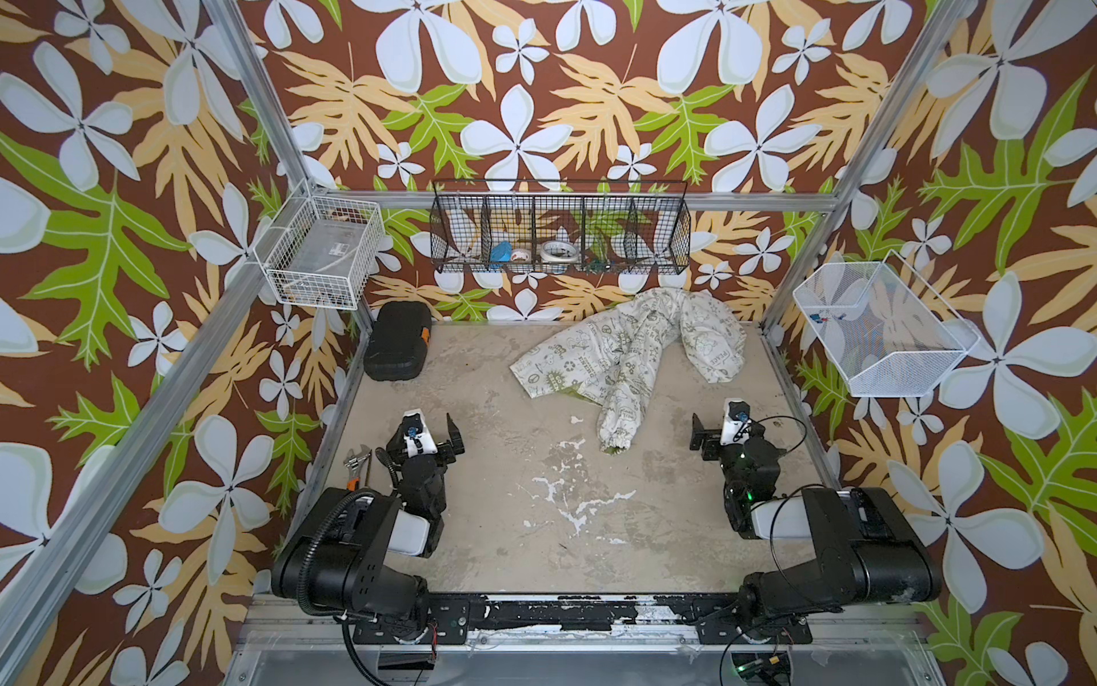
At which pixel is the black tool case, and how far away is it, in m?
(400, 335), 1.124 m
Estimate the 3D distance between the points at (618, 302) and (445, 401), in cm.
55.3
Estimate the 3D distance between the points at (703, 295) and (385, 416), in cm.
90.1
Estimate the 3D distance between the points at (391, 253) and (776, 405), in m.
1.059
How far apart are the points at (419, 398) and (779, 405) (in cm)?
91.4
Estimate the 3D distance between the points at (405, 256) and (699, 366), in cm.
82.8
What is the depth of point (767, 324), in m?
1.247
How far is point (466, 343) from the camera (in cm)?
119.8
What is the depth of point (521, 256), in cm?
98.2
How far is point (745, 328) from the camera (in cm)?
124.7
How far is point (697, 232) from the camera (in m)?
1.043
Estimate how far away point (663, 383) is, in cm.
109.8
